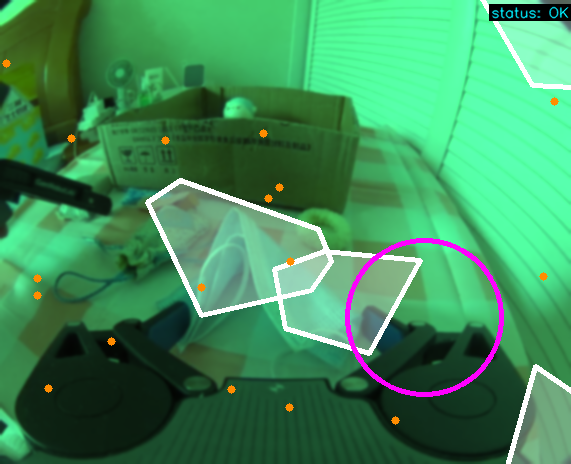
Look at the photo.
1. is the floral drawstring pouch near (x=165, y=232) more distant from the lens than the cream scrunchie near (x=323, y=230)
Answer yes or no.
no
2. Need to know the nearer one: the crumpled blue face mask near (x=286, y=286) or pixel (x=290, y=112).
crumpled blue face mask near (x=286, y=286)
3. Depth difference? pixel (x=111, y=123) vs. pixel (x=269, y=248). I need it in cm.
9.6
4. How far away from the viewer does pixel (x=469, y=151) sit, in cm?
28.6
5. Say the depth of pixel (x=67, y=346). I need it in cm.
6.1
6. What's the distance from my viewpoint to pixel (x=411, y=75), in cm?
39.5
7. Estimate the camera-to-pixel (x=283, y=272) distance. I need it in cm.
12.4
